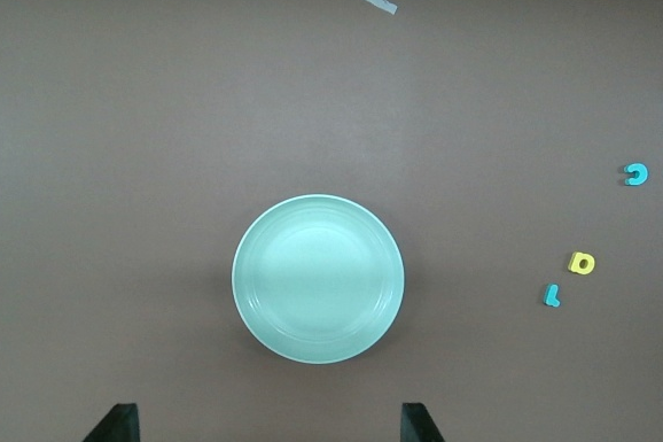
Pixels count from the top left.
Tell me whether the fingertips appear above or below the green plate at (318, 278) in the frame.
below
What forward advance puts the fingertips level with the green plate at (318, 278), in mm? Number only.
366
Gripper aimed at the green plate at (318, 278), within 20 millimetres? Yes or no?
no
